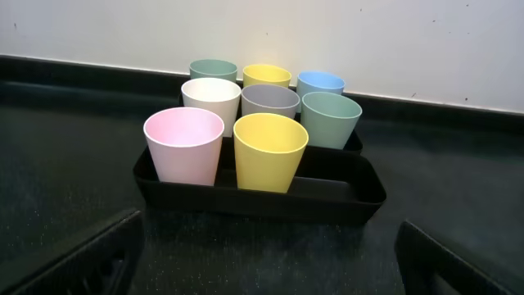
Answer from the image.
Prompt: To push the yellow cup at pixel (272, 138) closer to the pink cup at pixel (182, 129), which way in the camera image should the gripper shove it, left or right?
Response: left

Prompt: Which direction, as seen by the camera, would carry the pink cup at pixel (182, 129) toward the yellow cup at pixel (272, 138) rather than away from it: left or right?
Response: right

